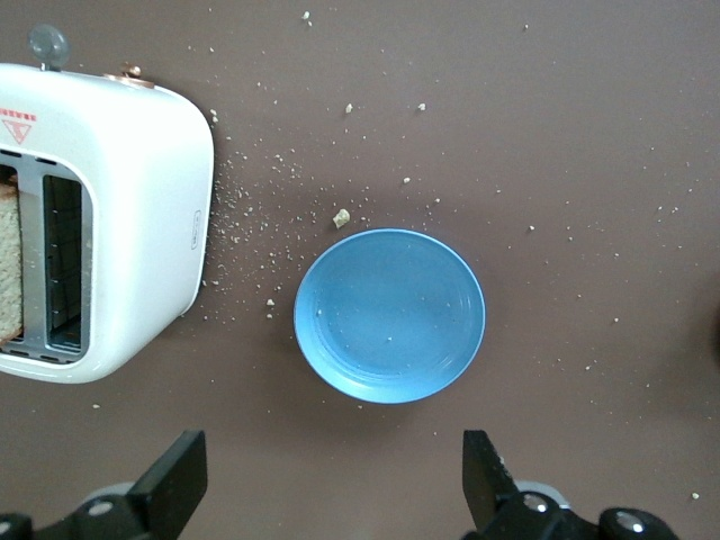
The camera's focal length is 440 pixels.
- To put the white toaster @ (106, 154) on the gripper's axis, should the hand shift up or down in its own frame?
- Up.
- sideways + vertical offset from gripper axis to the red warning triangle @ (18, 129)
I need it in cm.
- Left 20.1 centimetres and up 14.1 centimetres.
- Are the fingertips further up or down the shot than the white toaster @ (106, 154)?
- Down.
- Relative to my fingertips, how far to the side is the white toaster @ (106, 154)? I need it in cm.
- Left 15.1 centimetres.
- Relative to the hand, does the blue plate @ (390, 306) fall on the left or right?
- Right.
